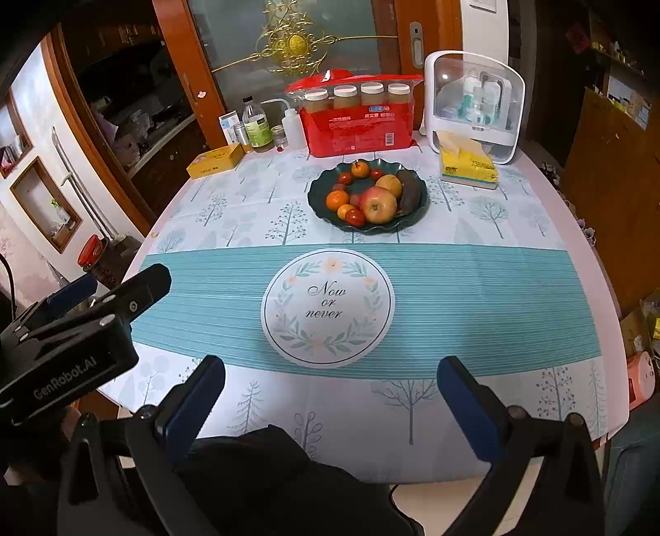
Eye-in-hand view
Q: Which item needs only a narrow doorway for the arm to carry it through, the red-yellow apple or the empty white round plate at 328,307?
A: the red-yellow apple
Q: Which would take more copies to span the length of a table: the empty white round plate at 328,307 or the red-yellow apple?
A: the red-yellow apple
